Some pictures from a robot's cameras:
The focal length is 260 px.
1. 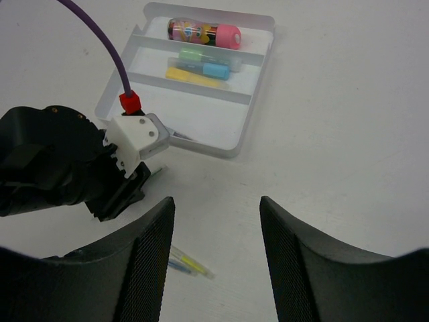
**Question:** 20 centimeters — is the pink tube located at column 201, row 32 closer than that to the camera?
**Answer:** Nope

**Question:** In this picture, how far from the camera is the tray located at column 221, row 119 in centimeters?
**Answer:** About 45.3 centimeters

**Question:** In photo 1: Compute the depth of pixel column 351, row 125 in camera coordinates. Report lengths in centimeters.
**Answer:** About 41.8 centimeters

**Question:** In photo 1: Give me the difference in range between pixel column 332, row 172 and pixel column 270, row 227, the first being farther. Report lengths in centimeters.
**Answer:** About 27.5 centimeters

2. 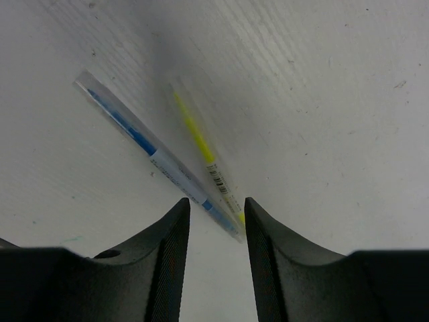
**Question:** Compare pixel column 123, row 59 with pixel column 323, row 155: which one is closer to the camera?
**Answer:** Pixel column 123, row 59

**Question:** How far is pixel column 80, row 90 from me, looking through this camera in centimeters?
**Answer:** About 13.4 centimeters

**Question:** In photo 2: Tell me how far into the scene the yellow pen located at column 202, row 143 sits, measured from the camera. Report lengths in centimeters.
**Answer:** About 16.0 centimeters

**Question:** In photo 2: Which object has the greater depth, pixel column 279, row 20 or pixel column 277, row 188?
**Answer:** Pixel column 277, row 188

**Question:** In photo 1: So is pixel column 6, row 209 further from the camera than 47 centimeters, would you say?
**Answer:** Nope

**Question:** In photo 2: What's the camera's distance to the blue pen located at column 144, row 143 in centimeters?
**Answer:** About 15.5 centimeters

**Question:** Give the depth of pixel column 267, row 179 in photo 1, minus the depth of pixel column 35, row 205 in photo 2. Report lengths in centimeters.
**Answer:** 24.3 centimeters

